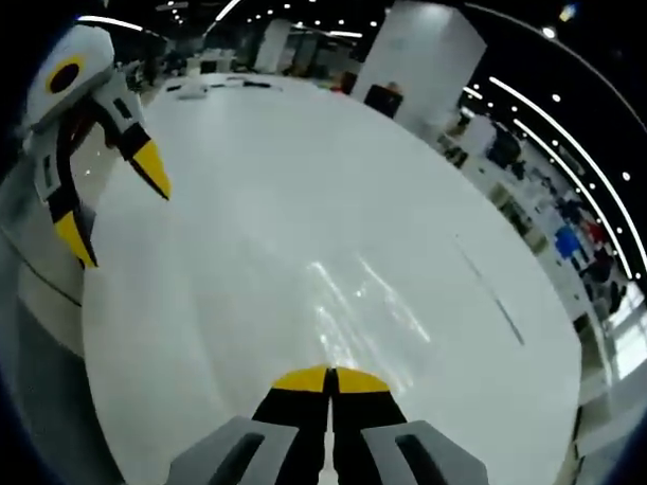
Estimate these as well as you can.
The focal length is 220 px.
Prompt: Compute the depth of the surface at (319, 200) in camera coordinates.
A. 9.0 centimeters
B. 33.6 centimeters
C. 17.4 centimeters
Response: B

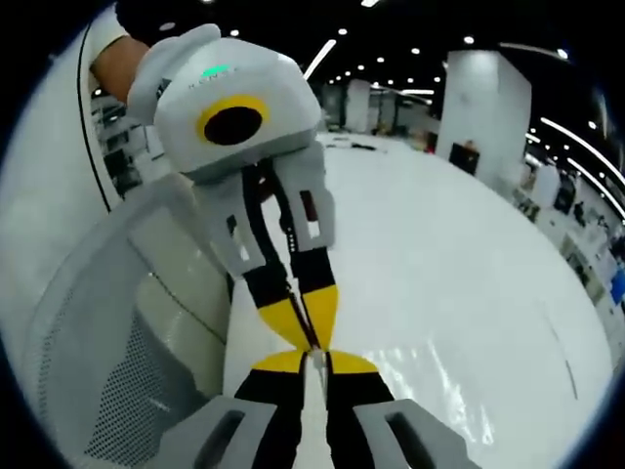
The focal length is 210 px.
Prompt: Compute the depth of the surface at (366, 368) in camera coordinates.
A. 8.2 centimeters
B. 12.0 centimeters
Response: A

